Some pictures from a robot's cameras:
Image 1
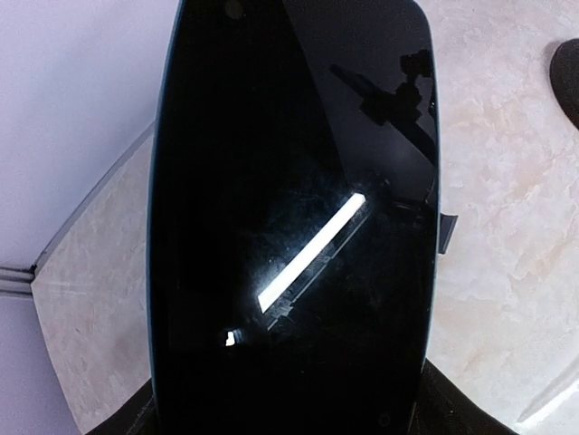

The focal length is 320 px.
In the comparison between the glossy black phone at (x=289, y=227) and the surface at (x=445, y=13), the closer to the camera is the glossy black phone at (x=289, y=227).
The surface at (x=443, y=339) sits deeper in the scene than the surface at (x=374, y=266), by 11.4cm.
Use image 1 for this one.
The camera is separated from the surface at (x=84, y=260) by 31.4cm.
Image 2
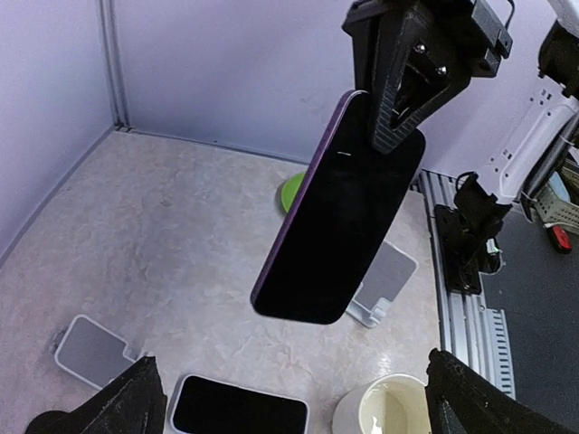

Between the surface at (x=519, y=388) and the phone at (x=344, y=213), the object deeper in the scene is the surface at (x=519, y=388).
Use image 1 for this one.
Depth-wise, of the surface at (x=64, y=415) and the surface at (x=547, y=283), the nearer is the surface at (x=547, y=283).
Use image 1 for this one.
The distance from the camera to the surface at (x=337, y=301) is 7.1cm.
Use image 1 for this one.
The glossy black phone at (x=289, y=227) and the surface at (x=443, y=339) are 17.4cm apart.
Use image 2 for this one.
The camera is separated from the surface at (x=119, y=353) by 29.2cm.
